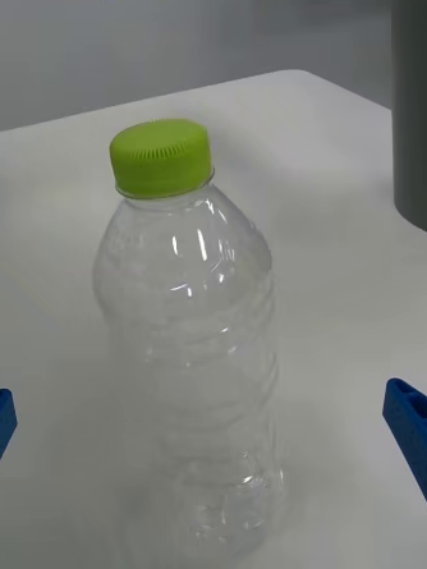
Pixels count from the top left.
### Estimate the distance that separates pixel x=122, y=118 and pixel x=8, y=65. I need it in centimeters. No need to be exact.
Roughly 91 centimeters.

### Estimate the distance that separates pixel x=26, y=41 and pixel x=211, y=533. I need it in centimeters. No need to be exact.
Roughly 159 centimeters.

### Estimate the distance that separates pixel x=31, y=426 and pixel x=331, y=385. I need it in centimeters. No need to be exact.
Roughly 19 centimeters.

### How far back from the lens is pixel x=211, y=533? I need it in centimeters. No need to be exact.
26 centimeters from the camera.

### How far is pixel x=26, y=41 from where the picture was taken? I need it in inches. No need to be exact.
It's about 58 inches away.

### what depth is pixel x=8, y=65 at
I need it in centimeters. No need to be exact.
About 149 centimeters from the camera.

